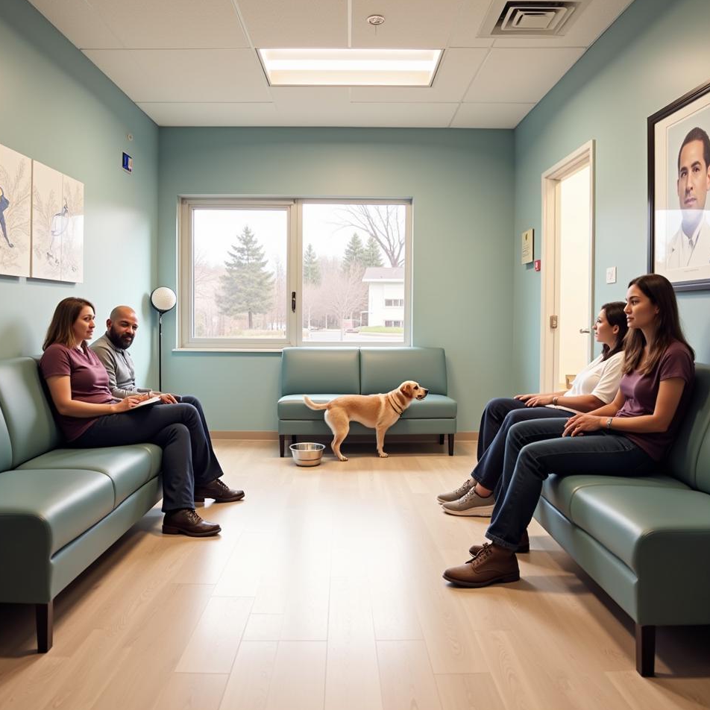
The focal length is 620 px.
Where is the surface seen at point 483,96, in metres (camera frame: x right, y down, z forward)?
(0.91, -1.83, 4.40)

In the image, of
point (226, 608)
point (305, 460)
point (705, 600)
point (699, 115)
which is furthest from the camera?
point (305, 460)

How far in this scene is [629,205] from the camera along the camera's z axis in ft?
10.5

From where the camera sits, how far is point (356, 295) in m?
5.44

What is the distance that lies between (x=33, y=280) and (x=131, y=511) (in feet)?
4.50

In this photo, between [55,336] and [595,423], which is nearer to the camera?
[595,423]

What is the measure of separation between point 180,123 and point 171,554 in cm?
368

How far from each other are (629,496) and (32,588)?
1879 millimetres

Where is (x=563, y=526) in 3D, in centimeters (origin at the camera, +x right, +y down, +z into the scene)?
(79, 65, 238)

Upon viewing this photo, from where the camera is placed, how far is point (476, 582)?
7.73ft

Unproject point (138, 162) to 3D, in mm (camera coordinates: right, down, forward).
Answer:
(-1641, -1461, 4689)

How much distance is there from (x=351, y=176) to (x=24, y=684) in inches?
171

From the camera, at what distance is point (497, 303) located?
5.30 m

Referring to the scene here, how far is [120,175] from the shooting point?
4319mm

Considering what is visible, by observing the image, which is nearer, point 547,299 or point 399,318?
point 547,299

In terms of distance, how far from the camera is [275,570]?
2493 mm

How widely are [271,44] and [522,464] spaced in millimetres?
2727

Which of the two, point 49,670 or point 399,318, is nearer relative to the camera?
point 49,670

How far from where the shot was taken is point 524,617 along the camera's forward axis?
83.7 inches

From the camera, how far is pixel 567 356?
5.68 metres

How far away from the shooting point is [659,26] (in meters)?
2.84

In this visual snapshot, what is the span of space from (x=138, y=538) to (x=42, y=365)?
2.98 ft

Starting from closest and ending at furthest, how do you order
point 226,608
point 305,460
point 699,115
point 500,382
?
point 226,608 → point 699,115 → point 305,460 → point 500,382
